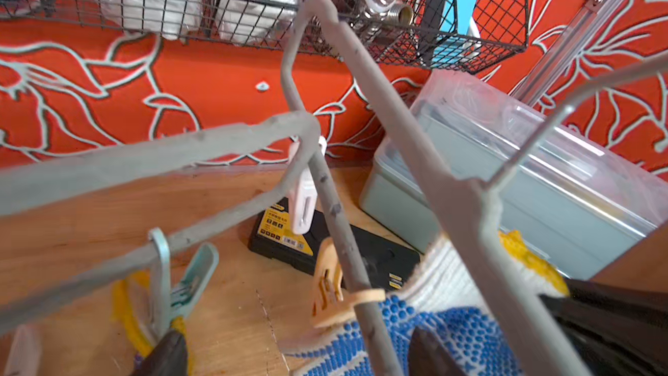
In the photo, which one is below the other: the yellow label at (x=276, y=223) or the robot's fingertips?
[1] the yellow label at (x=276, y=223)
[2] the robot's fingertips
2
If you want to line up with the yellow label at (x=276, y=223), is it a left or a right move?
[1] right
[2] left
2
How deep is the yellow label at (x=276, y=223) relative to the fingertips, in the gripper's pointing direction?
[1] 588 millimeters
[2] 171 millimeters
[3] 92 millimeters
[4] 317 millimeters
4
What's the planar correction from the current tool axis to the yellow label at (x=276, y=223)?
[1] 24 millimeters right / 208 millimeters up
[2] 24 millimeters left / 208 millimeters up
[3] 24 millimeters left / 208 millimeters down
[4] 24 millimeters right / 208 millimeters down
3
